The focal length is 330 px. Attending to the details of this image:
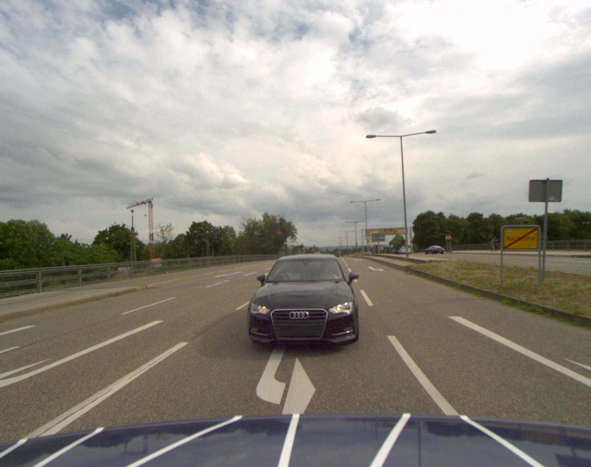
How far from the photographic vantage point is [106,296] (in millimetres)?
12944

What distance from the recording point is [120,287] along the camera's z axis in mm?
16199

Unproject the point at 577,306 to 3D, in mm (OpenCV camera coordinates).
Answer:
(6043, 1559, 6898)

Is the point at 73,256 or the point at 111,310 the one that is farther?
the point at 73,256

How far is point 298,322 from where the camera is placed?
466cm

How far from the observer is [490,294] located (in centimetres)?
906

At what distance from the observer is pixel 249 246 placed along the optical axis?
72224mm

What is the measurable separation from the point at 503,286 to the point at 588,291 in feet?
6.14

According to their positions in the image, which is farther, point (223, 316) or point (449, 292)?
point (449, 292)

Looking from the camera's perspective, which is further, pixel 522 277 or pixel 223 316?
pixel 522 277

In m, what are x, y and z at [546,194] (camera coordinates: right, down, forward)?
(6.81, -1.04, 8.87)

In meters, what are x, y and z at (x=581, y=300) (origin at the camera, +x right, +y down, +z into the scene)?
(6.41, 1.51, 7.19)

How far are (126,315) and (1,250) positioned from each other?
79.4 meters

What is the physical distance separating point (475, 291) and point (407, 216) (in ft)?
58.1

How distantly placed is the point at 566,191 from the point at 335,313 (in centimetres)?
799

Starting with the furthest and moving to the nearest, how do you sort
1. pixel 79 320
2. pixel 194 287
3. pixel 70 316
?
pixel 194 287
pixel 70 316
pixel 79 320

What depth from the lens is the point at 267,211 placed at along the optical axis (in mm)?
71877

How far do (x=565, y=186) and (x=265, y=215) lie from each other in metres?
64.1

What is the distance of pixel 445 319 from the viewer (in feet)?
22.8

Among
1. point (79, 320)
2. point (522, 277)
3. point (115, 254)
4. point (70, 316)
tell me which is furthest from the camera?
point (115, 254)

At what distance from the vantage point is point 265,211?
71595 millimetres

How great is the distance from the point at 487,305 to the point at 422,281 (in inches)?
212

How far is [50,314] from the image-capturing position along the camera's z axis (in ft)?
33.7
